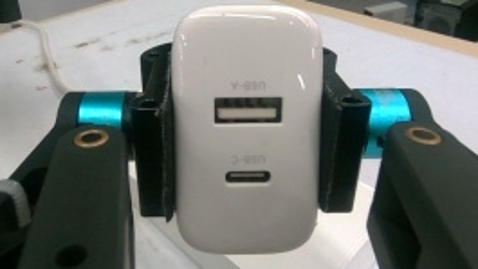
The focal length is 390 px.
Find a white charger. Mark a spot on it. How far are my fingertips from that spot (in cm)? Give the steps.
Where the fingertips would meet: pixel (234, 119), depth ≈ 11.2 cm
White charger: pixel (248, 47), depth ≈ 9.3 cm
Forward = object depth - fingertip depth = 9.3 - 11.2 = -1.9 cm
Right of the fingertips ≈ 0.2 cm
Down from the fingertips ≈ -1.8 cm
Straight-line distance = √(forward² + right² + down²) = √((-1.9)² + 0.2² + (-1.8)²) = 2.6 cm
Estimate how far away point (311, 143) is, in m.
0.094
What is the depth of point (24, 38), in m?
0.565
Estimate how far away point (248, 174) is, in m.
0.095
